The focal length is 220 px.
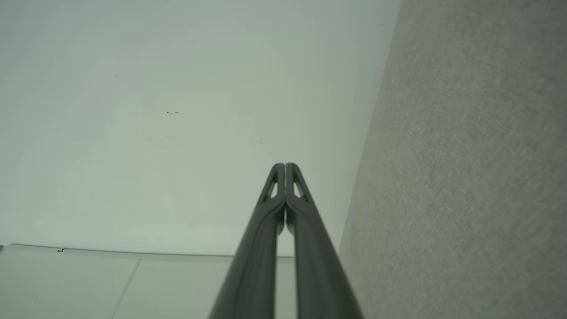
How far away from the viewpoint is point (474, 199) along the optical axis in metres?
0.156

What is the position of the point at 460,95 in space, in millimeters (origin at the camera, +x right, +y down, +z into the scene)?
(143, -49, 169)

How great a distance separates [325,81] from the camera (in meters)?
0.541

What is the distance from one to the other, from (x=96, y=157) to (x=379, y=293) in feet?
2.892

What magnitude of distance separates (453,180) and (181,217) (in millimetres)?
902

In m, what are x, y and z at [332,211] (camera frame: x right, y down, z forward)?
(0.187, 0.204, 0.813)

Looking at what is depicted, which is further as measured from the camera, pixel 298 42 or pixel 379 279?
pixel 298 42

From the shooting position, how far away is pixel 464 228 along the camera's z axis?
165mm

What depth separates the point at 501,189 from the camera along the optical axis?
0.136 meters

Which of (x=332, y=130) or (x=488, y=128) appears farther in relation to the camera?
(x=332, y=130)

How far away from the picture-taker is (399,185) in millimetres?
262

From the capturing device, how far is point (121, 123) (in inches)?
24.91

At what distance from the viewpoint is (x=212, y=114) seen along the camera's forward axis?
1.998 feet

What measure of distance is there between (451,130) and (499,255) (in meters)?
0.098

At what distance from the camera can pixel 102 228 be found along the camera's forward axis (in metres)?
0.921

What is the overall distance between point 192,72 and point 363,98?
1.453 feet

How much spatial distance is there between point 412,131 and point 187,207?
809mm

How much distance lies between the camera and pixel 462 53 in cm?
16.7

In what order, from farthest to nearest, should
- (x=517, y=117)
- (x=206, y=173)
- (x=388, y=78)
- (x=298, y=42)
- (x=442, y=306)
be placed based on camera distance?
(x=206, y=173) → (x=298, y=42) → (x=388, y=78) → (x=442, y=306) → (x=517, y=117)

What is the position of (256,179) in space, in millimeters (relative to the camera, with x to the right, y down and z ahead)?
(-87, 74, 736)

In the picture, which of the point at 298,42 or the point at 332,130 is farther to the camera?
the point at 332,130

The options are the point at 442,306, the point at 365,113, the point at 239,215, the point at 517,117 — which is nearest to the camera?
the point at 517,117

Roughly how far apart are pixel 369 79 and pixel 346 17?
0.153m
